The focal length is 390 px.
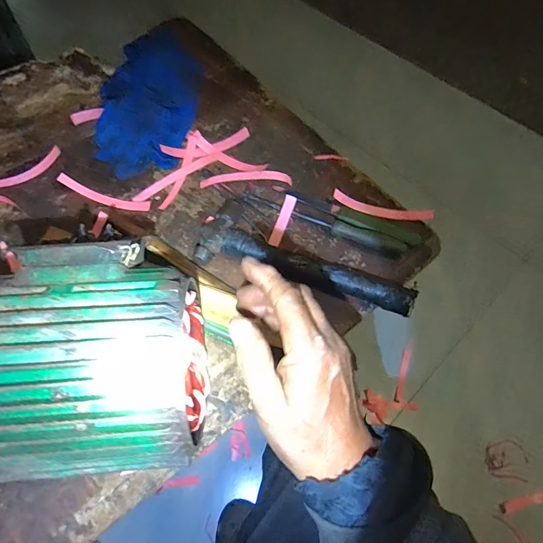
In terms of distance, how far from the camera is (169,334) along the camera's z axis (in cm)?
31.6

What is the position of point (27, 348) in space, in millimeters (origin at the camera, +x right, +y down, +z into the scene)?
(-190, 60, 306)

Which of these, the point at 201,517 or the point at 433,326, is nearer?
the point at 201,517

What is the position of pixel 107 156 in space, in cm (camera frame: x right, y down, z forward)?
(-25.9, -18.1, 61.9)

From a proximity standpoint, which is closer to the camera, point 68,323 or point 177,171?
point 68,323

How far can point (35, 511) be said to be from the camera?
40.6cm

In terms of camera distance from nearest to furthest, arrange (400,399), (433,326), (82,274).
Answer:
(82,274) → (400,399) → (433,326)

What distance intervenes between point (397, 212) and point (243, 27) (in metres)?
1.53

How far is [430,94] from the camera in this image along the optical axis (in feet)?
4.82

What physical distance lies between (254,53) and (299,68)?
235mm

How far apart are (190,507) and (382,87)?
1.56 metres

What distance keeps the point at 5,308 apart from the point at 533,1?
0.83 m

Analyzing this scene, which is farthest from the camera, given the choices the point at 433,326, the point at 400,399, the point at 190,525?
the point at 433,326

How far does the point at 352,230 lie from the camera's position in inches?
22.23

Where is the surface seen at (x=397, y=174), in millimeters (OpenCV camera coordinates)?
(505, -387, 1564)

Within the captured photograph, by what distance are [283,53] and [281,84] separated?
12.5 centimetres

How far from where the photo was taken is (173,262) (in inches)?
20.12

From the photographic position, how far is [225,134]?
669 millimetres

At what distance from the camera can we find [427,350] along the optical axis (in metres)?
1.24

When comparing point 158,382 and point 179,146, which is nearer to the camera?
point 158,382

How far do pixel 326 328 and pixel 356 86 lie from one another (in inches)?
62.06

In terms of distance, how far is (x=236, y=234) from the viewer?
1.738ft

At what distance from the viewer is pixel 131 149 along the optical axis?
2.031ft
